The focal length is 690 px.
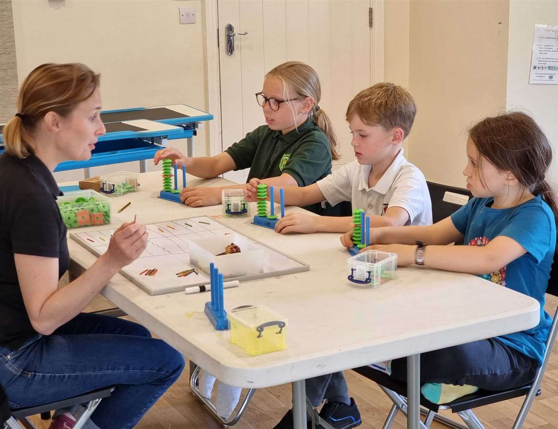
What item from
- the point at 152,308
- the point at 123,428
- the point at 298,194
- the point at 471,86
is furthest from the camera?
the point at 471,86

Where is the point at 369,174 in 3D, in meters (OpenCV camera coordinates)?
(0.27, -0.12, 2.06)

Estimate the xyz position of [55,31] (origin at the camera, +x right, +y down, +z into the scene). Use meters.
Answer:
(-1.34, -1.10, 4.12)

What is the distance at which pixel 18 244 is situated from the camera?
129cm

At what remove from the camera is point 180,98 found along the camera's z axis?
4.57m

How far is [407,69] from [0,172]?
13.8 ft

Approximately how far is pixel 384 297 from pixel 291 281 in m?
0.20

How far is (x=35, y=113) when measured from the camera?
139cm

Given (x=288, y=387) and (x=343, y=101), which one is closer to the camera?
(x=288, y=387)

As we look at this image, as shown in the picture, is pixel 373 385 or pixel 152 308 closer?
pixel 152 308

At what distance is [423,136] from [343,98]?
0.65 m

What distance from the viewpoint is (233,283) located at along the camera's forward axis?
1329mm

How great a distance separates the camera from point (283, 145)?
7.95 ft

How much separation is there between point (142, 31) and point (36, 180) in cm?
321

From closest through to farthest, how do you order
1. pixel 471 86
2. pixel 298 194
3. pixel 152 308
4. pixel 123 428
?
1. pixel 152 308
2. pixel 123 428
3. pixel 298 194
4. pixel 471 86

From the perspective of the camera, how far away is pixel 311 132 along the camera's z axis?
2361mm

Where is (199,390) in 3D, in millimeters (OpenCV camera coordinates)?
(-263, 581, 2270)

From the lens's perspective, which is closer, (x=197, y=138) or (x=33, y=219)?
(x=33, y=219)

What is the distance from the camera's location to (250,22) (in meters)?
4.63

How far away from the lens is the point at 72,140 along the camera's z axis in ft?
4.74

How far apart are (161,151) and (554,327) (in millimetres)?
1436

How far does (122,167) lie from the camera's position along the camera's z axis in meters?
4.48

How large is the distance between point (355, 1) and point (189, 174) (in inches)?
115
